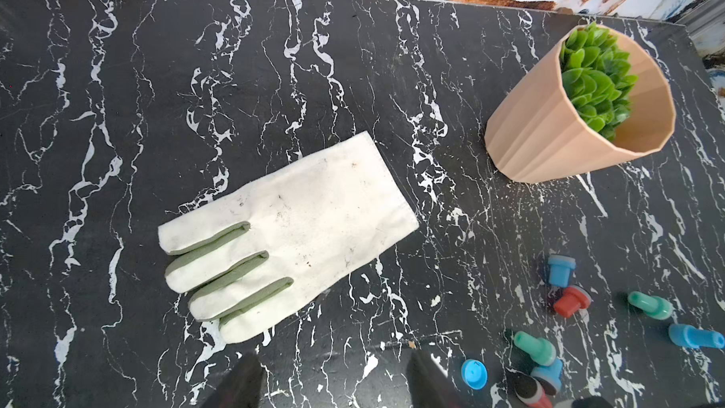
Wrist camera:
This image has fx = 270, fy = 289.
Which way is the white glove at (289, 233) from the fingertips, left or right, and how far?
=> Left by 0.052 meters.
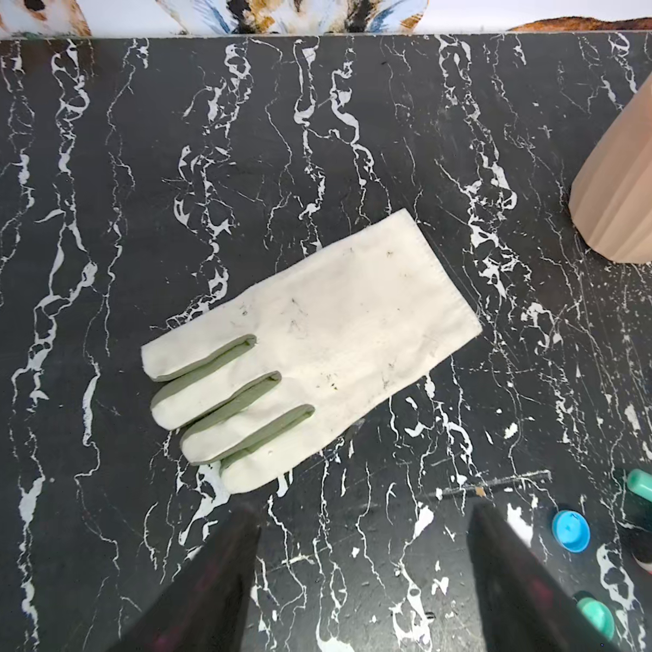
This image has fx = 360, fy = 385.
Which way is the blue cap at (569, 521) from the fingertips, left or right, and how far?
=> Right by 0.158 meters.
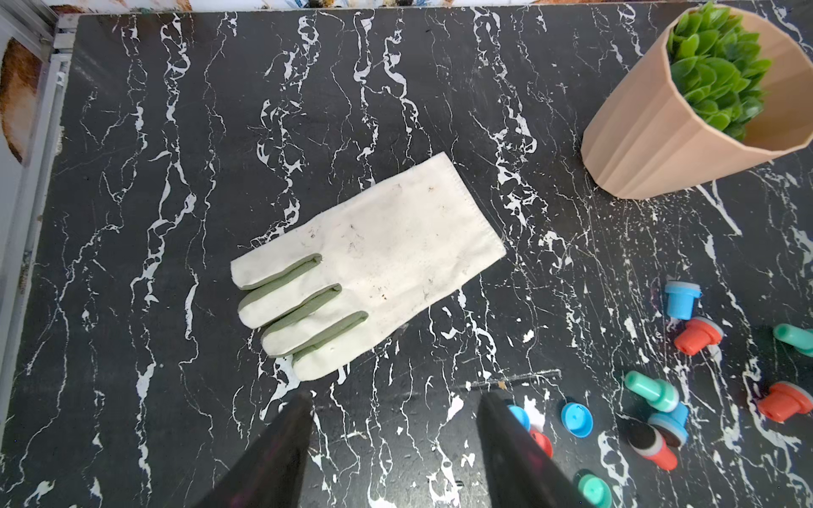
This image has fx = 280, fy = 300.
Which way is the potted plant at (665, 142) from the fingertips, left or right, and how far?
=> Right by 0.227 meters.
